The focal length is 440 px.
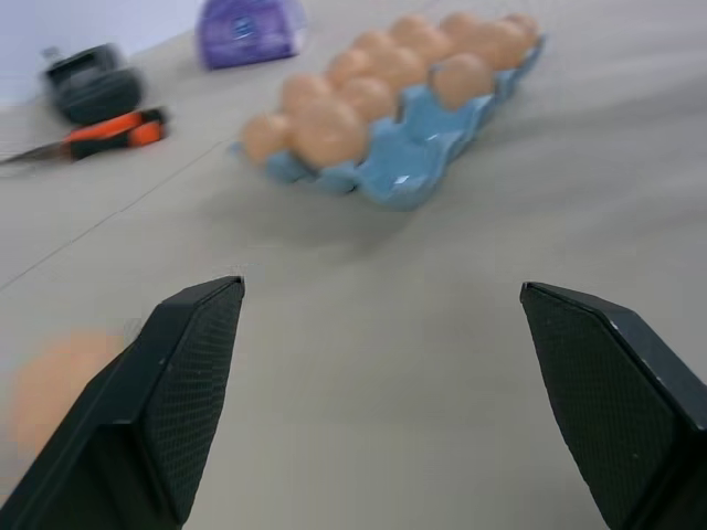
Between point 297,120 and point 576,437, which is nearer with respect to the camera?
point 576,437

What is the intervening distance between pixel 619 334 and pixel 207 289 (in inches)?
2.90

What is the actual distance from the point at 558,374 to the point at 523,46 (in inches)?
12.69

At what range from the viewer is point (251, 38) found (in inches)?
21.32

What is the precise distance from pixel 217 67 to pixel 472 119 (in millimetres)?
453

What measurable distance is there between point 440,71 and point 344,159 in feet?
0.31

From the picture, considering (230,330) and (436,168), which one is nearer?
(230,330)

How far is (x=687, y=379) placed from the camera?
0.202ft

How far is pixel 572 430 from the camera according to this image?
7.8cm

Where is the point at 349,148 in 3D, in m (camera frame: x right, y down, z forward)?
(-0.002, -0.071, 0.261)

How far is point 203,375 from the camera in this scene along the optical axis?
7.5cm

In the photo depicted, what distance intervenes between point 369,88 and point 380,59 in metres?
0.05

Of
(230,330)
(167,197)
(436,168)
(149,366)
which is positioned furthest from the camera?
(167,197)

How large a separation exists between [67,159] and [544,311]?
48.6cm

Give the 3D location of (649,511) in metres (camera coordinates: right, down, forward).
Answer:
(0.042, 0.035, 0.062)

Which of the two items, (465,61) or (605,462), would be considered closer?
(605,462)

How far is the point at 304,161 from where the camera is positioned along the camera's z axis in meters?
0.28

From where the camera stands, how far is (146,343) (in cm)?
6.6

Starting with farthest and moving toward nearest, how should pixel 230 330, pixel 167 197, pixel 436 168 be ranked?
pixel 167 197 → pixel 436 168 → pixel 230 330

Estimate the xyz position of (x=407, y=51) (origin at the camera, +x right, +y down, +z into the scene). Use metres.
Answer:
(0.041, -0.163, 0.327)

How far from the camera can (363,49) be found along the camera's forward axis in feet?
1.13

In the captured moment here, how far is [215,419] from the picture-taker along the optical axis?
0.08 m

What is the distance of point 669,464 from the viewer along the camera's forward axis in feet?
0.19
